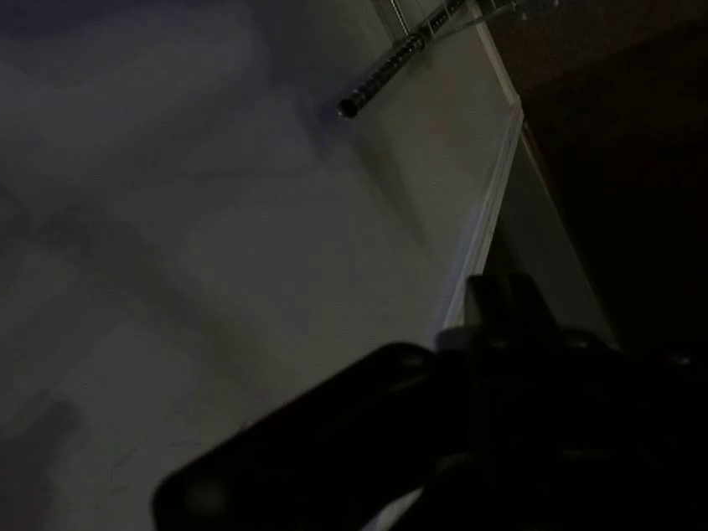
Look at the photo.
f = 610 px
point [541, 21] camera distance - 162.8 centimeters
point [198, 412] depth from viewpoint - 43.5 centimeters
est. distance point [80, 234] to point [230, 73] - 25.2 centimeters
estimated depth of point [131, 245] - 43.2 centimeters
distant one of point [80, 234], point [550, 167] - Point [550, 167]
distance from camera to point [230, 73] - 58.7 centimeters
